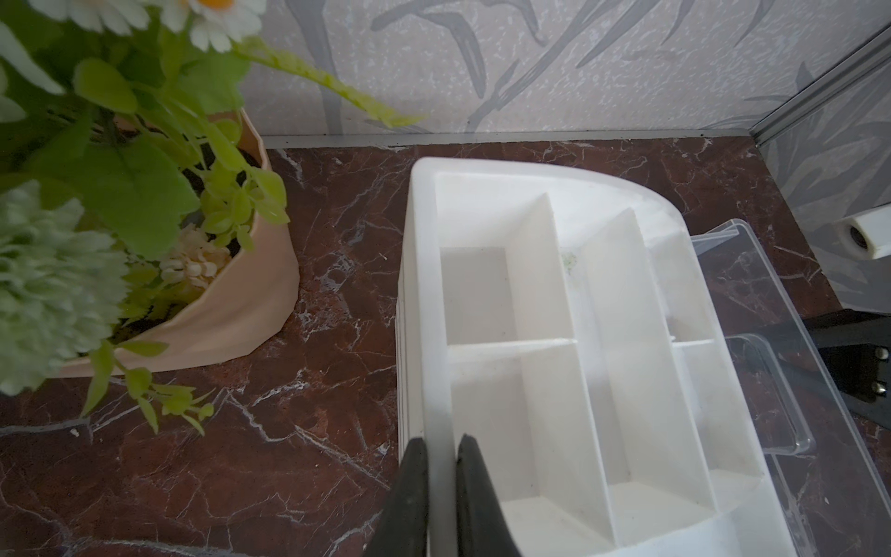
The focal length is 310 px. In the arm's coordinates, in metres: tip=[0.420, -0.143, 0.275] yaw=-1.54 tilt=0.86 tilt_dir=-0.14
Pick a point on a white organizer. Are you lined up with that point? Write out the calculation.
White organizer: pixel (564, 356)
Going straight down, the gripper lands at: (444, 453)
Offset right in the picture ≈ 0.060 m
Offset up in the picture ≈ 0.032 m
Picture right, in the arm's axes = (cos(yaw), sin(yaw)) = (cos(-1.54), sin(-1.54)) = (0.031, -1.000)
Picture up, in the arm's axes = (-sin(yaw), cos(yaw)) = (1.000, 0.031)
Move = offset right × picture right + offset up × picture up = 0.060 × (0.031, -1.000) + 0.032 × (1.000, 0.031) = (0.034, -0.059) m
New position = tip + move = (0.420, -0.143) + (0.034, -0.059) = (0.454, -0.202) m
Length of the move = √(0.034² + (-0.059)²) = 0.068 m
Lined up (within 0.02 m)? 0.068 ≥ 0.02, so no
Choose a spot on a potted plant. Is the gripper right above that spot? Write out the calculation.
Potted plant: pixel (150, 277)
Going straight down, the gripper lands at: (444, 453)
Offset right in the picture ≈ -0.137 m
Offset up in the picture ≈ 0.070 m
Picture right, in the arm's axes = (cos(yaw), sin(yaw)) = (cos(-1.54), sin(-1.54)) = (0.031, -1.000)
Picture up, in the arm's axes = (-sin(yaw), cos(yaw)) = (1.000, 0.031)
Move = offset right × picture right + offset up × picture up = -0.137 × (0.031, -1.000) + 0.070 × (1.000, 0.031) = (0.066, 0.139) m
New position = tip + move = (0.420, -0.143) + (0.066, 0.139) = (0.486, -0.004) m
Length of the move = √(0.066² + 0.139²) = 0.154 m
Lined up (within 0.02 m)? 0.154 ≥ 0.02, so no
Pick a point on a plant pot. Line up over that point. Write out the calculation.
Plant pot: pixel (242, 308)
Going straight down, the gripper lands at: (444, 453)
Offset right in the picture ≈ -0.119 m
Offset up in the picture ≈ 0.074 m
Picture right, in the arm's axes = (cos(yaw), sin(yaw)) = (cos(-1.54), sin(-1.54)) = (0.031, -1.000)
Picture up, in the arm's axes = (-sin(yaw), cos(yaw)) = (1.000, 0.031)
Move = offset right × picture right + offset up × picture up = -0.119 × (0.031, -1.000) + 0.074 × (1.000, 0.031) = (0.070, 0.121) m
New position = tip + move = (0.420, -0.143) + (0.070, 0.121) = (0.490, -0.022) m
Length of the move = √(0.070² + 0.121²) = 0.140 m
Lined up already (within 0.02 m)? 0.140 ≥ 0.02, so no
